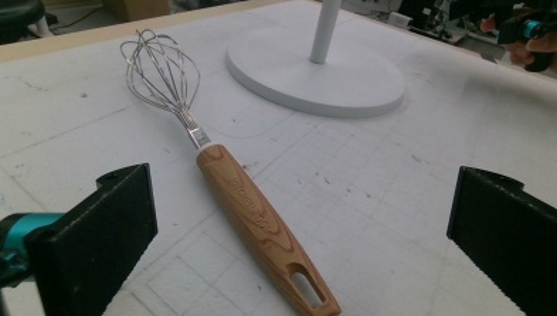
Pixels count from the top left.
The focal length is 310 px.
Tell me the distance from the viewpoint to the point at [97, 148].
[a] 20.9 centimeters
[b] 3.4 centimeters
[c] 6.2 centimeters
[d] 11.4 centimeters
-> [a] 20.9 centimeters
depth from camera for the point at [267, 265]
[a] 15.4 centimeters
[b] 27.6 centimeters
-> [a] 15.4 centimeters
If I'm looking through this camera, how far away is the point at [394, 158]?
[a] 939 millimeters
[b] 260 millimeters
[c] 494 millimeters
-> [b] 260 millimeters
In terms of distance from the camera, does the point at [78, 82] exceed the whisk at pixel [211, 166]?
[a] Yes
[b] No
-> [a] Yes
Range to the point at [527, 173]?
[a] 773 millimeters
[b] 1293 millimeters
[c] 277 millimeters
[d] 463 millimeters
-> [c] 277 millimeters
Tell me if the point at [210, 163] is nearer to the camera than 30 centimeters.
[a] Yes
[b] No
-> [a] Yes
